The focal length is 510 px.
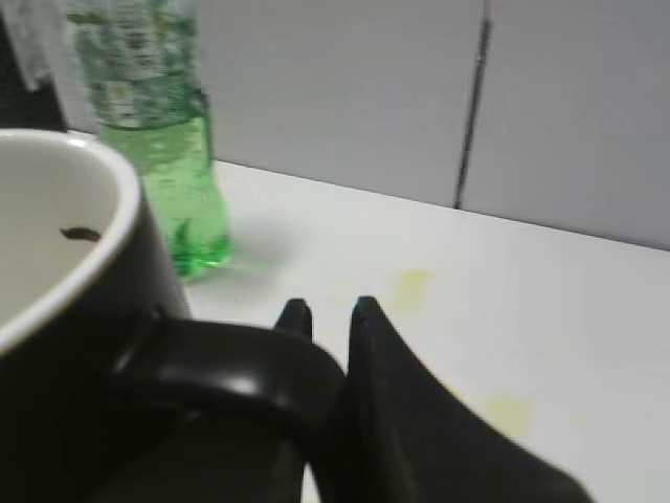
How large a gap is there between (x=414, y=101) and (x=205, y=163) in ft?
0.481

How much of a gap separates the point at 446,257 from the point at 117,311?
26.8 centimetres

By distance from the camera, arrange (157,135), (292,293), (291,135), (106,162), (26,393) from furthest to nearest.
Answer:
(291,135) > (292,293) > (157,135) > (106,162) > (26,393)

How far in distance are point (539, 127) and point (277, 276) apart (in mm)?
185

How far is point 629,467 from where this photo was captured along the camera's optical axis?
0.667 ft

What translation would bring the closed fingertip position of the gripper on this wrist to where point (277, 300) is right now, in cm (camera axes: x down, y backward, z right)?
(1.2, -16.2, -3.2)

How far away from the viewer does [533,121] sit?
0.320 meters

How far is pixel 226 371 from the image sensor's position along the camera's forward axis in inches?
2.71

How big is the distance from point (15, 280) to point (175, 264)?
0.172 m

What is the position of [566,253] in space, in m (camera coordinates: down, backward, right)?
(0.013, -0.325, 0.144)

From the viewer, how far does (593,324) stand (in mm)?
271

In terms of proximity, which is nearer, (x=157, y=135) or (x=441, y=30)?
(x=157, y=135)

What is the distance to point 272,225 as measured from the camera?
34.5cm

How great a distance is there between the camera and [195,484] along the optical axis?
5.8cm

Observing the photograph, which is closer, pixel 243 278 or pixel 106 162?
pixel 106 162

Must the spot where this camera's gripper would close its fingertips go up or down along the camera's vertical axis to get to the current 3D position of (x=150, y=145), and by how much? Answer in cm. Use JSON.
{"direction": "up", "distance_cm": 6.7}

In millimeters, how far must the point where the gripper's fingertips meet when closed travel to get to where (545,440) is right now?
140

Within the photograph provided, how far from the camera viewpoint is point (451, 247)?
0.328m

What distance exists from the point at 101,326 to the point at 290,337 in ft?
0.086

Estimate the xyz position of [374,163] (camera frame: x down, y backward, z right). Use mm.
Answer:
(-50, -374, 27)

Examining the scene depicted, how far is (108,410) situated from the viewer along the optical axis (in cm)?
6.9

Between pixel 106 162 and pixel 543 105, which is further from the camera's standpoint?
pixel 543 105

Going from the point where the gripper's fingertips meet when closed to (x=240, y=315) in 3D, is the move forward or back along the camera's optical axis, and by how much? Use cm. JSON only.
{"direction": "forward", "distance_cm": 15.2}

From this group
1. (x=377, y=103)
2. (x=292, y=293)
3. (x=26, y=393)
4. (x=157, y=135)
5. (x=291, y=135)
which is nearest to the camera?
(x=26, y=393)

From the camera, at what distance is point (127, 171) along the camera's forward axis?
0.085 m

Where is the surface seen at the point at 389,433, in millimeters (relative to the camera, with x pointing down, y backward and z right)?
(27, -69, 7)
